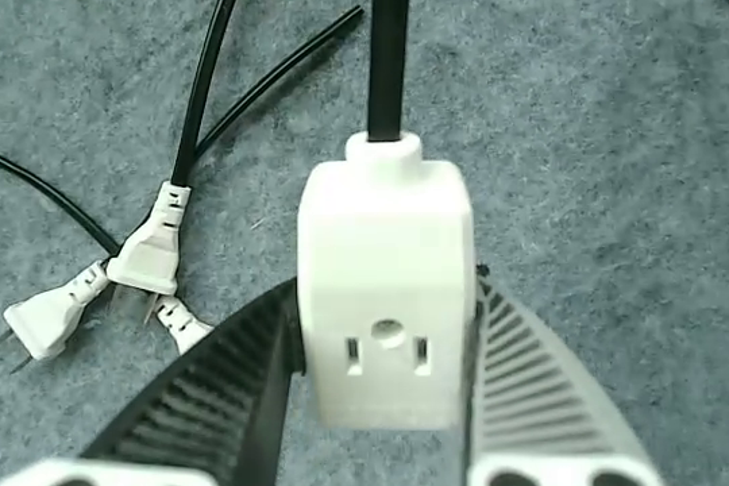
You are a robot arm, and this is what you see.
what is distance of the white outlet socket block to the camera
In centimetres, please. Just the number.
10.9
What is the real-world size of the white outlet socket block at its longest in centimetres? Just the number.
5.5
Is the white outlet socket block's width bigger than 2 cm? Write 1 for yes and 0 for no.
1
